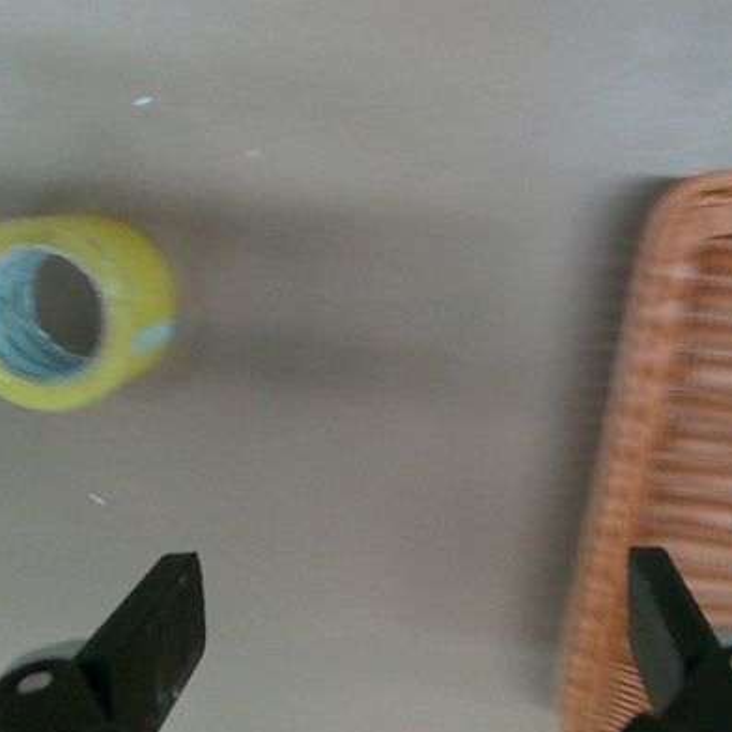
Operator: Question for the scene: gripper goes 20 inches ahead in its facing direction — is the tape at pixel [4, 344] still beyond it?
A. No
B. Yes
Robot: A
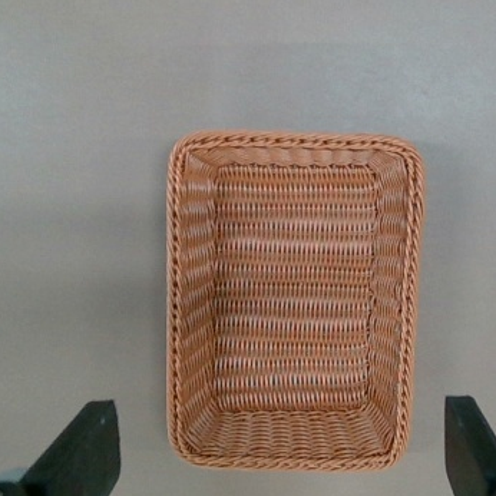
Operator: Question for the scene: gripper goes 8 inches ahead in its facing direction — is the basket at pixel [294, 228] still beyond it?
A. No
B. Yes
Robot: B
